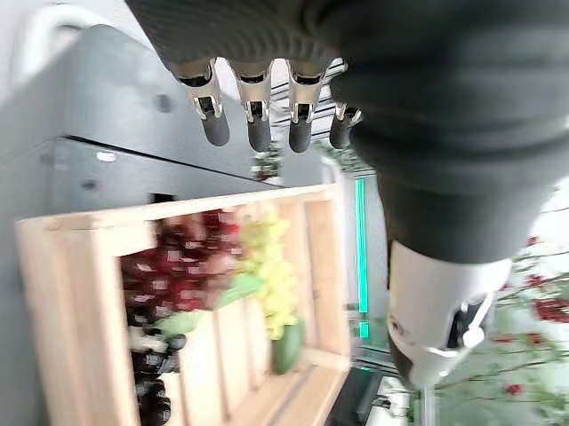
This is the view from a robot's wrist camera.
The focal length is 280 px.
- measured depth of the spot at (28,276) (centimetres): 16.3
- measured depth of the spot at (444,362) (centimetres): 8.7
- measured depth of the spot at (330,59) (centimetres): 7.6
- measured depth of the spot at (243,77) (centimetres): 12.4
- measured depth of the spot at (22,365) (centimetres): 16.7
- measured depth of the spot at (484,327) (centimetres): 8.1
